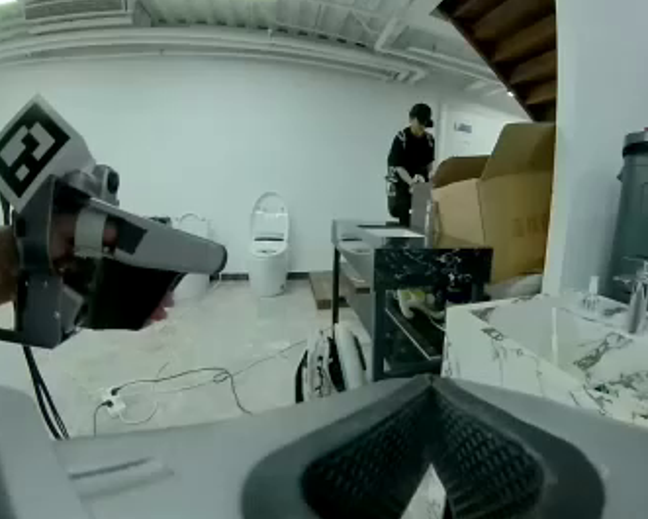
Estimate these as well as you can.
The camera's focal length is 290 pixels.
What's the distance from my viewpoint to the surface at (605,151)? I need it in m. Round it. 0.79 metres
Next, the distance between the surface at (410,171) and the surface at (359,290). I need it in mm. 1348 millimetres
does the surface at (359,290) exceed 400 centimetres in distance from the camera no
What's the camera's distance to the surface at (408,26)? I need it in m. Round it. 2.26 metres
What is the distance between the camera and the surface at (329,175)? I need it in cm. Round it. 331 centimetres
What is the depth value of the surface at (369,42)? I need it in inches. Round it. 113 inches
